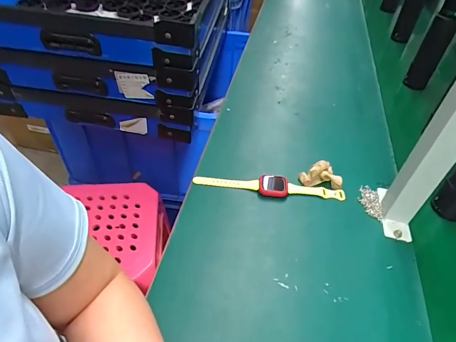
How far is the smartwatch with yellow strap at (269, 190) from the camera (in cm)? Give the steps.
Edge pixels: (192, 181), (343, 190)
True size ≈ 24.3 cm
Size in pixels = √((343 - 192)² + (190 - 181)²) = 151 px
Focal length ≈ 330 px
Distance from the camera = focal length · true size / size in pixels = 330 · 24.3 / 151 = 53.1 cm
